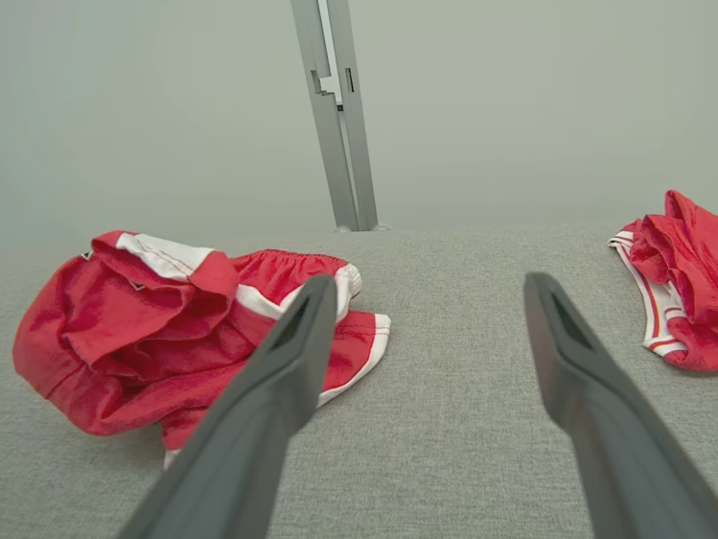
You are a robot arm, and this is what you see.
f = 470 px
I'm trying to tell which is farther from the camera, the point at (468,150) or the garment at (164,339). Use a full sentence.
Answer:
Comparing the garment at (164,339) and the point at (468,150), the more distant object is the point at (468,150).
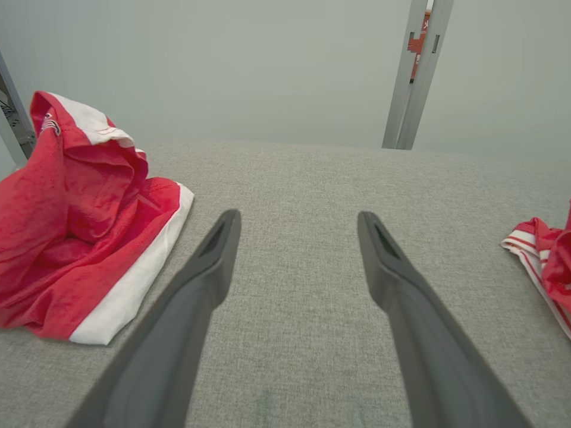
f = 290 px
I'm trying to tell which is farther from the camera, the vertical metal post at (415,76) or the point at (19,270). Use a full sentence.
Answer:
Comparing the point at (19,270) and the vertical metal post at (415,76), the more distant object is the vertical metal post at (415,76).
